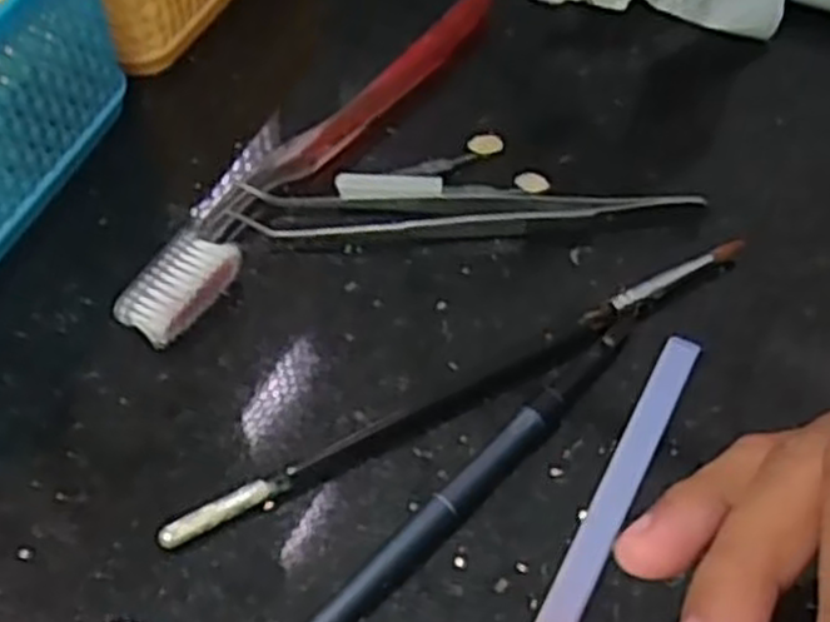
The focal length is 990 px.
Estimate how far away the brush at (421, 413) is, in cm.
27.5
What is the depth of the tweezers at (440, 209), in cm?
30.9
